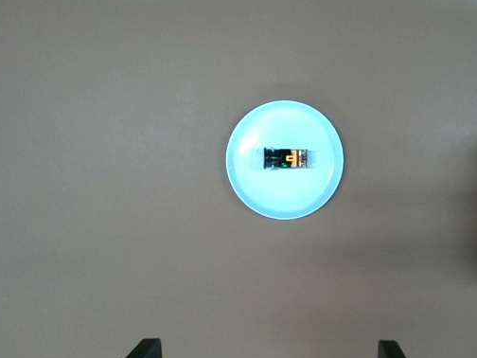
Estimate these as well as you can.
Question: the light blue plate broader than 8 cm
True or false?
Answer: True.

